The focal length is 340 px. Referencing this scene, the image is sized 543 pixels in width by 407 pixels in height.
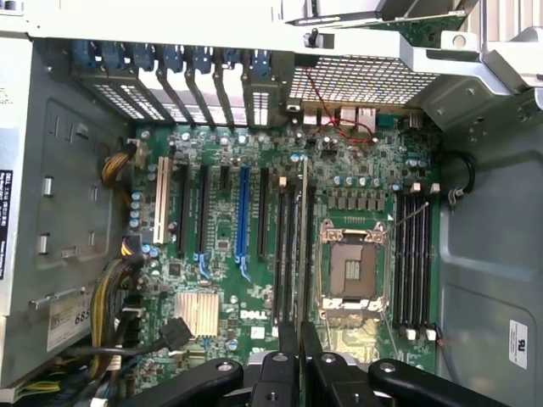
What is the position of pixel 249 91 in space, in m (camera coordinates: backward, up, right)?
(-0.257, 0.089, -0.017)

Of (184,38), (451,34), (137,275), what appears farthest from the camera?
(137,275)

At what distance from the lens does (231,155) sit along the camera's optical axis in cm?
35.1

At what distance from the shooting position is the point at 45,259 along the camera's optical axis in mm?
222

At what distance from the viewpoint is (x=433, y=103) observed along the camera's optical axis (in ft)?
0.949

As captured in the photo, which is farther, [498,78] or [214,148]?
[214,148]

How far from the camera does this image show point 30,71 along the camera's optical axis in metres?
0.200

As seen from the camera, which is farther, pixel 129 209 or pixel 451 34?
pixel 129 209

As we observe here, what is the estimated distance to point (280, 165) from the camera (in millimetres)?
353

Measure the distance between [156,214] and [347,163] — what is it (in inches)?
8.01

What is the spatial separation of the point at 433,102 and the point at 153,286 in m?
0.319

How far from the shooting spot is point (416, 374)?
0.090 m

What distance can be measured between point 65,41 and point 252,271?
0.815 ft

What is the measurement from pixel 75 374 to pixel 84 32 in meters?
0.268

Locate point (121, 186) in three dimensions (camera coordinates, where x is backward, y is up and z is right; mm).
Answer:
(-331, 21, -148)

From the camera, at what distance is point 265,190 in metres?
0.345

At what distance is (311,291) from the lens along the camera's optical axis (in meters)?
0.346

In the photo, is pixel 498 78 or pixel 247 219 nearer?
pixel 498 78

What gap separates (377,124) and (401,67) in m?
0.112

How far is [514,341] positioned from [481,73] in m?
0.194

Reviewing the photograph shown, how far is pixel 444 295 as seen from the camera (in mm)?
341

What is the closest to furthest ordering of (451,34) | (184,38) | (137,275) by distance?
(184,38)
(451,34)
(137,275)

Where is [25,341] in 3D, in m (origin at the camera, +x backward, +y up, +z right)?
(-0.211, -0.086, -0.156)
